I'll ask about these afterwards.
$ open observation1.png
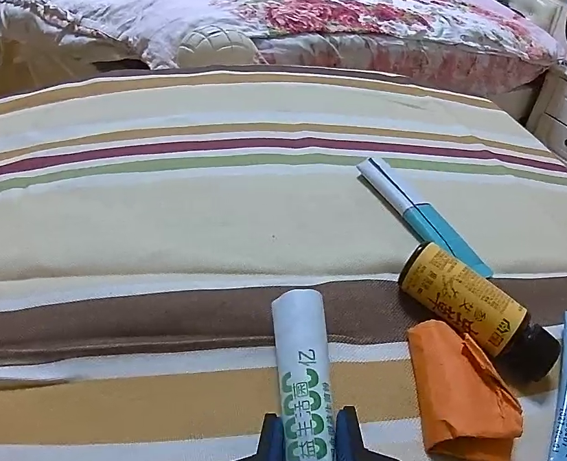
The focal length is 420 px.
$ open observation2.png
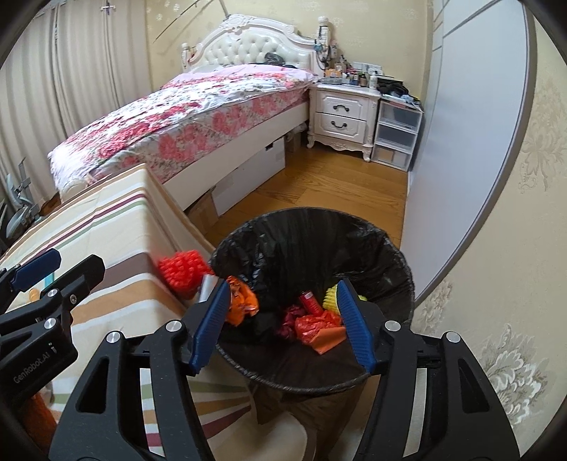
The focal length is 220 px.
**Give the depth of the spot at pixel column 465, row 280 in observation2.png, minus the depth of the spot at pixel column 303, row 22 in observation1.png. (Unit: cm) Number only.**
-34.4

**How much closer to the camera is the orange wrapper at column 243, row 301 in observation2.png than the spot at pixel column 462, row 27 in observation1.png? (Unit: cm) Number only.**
68.5

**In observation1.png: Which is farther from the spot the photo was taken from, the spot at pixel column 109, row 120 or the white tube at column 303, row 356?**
spot at pixel column 109, row 120

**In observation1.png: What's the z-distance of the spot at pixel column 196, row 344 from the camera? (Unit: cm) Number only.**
13.8

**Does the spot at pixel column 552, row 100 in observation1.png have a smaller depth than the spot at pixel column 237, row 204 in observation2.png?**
no

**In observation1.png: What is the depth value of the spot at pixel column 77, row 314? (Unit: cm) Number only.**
14.2

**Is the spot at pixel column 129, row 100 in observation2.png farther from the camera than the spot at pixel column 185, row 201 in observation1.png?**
yes

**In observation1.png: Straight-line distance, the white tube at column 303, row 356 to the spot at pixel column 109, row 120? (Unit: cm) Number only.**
21.8

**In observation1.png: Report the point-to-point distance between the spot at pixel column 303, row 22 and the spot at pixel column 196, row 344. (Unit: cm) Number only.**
57.9

